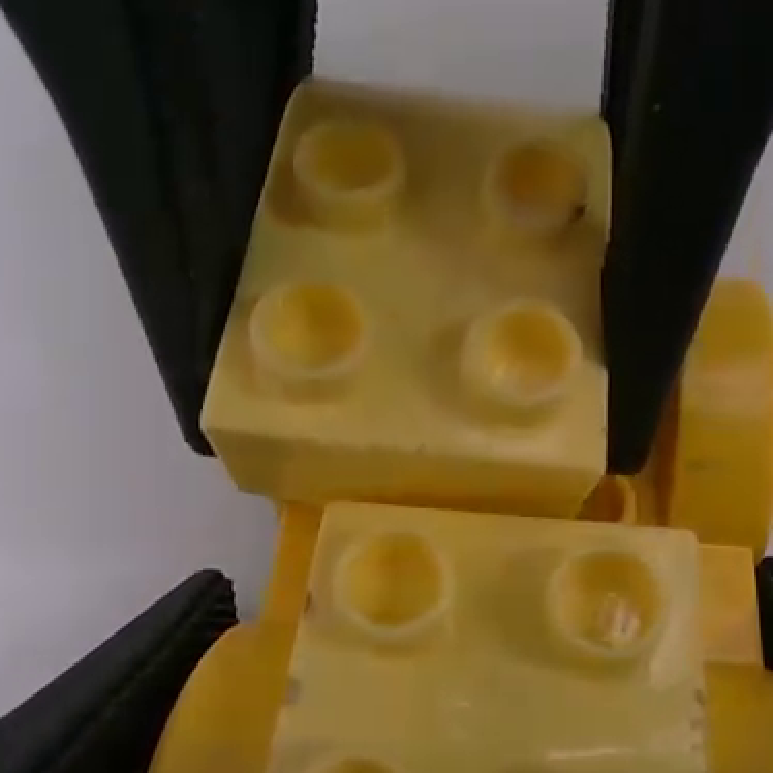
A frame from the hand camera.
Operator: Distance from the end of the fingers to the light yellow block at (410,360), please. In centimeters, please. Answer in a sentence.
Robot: The Euclidean distance from the gripper fingertips to the light yellow block at (410,360) is 4.1 centimeters.
